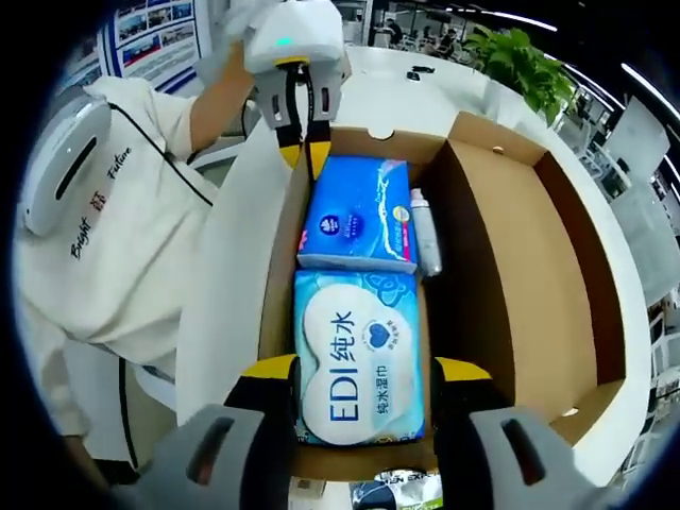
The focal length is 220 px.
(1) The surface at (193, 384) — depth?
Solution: It's roughly 15.9 centimeters from the lens.
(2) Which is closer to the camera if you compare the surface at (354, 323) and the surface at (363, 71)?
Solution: That's the surface at (354, 323).
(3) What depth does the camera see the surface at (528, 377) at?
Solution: Its depth is about 10.2 centimeters.
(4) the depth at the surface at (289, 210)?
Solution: It's roughly 16.5 centimeters from the lens.
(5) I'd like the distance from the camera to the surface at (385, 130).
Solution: Depth: 37.0 centimeters.
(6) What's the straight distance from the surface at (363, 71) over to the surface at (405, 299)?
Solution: Around 82.4 centimeters.
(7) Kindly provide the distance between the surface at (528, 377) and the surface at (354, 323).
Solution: About 13.1 centimeters apart.
